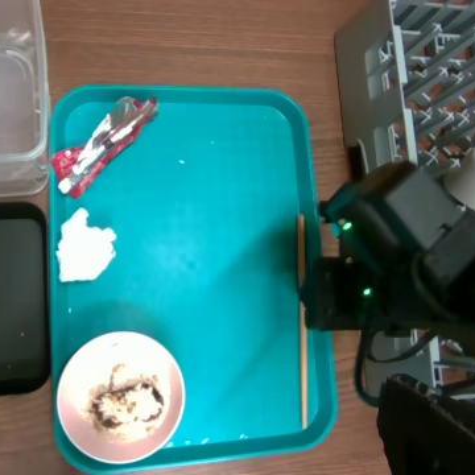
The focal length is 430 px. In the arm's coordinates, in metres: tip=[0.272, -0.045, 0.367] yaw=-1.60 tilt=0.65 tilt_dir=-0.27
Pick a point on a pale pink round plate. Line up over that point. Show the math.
Pale pink round plate: at (115, 348)
Going straight down, the gripper lands at: (115, 332)
Gap right in the image ≈ 0.001 m
Gap up in the image ≈ -0.017 m
Image right, in the arm's axes = (cos(yaw), sin(yaw)) = (cos(-1.60), sin(-1.60)) = (-0.029, -1.000)
Image up, in the arm's axes = (-sin(yaw), cos(yaw)) = (1.000, -0.029)
Move = gap right · image right + gap up · image up = 0.001 · (-0.029, -1.000) + (-0.017) · (1.000, -0.029) = (-0.017, -0.001) m
New position = tip + move = (0.272, -0.045) + (-0.017, -0.001) = (0.255, -0.046) m
Distance to move = √((-0.017)² + (-0.001)²) = 0.017 m
Lined up already (within 0.02 m)? 0.017 < 0.02, so yes
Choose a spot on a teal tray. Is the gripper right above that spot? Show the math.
Teal tray: at (199, 195)
Going straight down, the gripper lands at: (115, 332)
Gap right in the image ≈ 0.094 m
Gap up in the image ≈ 0.153 m
Image right, in the arm's axes = (cos(yaw), sin(yaw)) = (cos(-1.60), sin(-1.60)) = (-0.029, -1.000)
Image up, in the arm's axes = (-sin(yaw), cos(yaw)) = (1.000, -0.029)
Move = gap right · image right + gap up · image up = 0.094 · (-0.029, -1.000) + 0.153 · (1.000, -0.029) = (0.150, -0.098) m
New position = tip + move = (0.272, -0.045) + (0.150, -0.098) = (0.422, -0.143) m
Distance to move = √(0.150² + (-0.098)²) = 0.179 m
Lined up (within 0.02 m)? 0.179 ≥ 0.02, so no
